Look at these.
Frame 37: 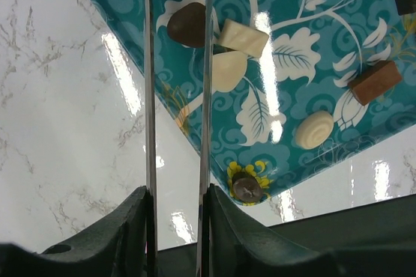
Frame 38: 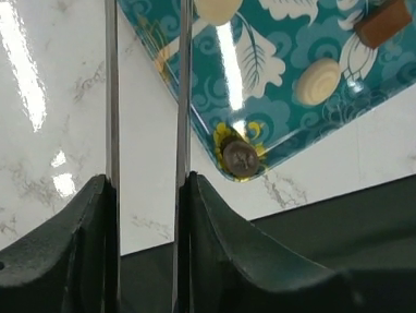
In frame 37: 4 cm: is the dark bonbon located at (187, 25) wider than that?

No.

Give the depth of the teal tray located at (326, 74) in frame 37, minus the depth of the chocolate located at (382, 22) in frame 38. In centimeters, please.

-5.3 cm.

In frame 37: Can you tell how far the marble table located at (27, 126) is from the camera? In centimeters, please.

27.4 cm.

